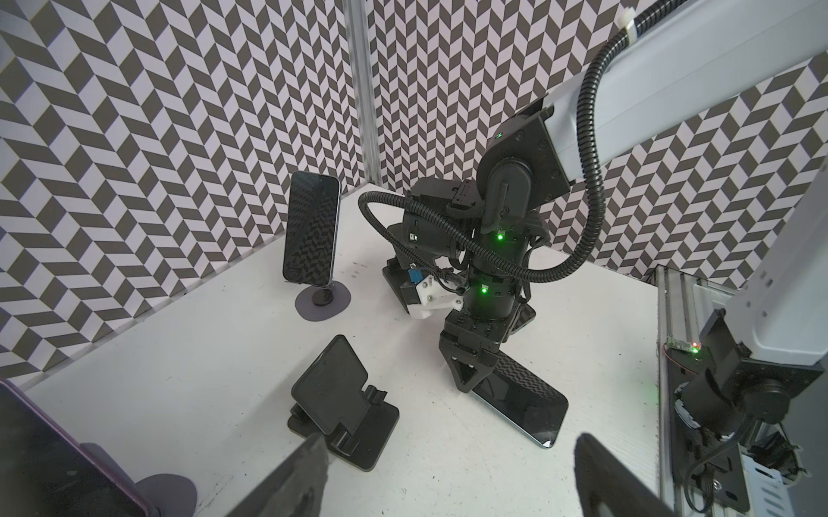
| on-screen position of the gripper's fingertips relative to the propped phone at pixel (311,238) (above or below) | below |
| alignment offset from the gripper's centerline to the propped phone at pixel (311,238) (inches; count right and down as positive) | (-7.2, 1.8) |
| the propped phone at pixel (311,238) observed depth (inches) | 16.2 |
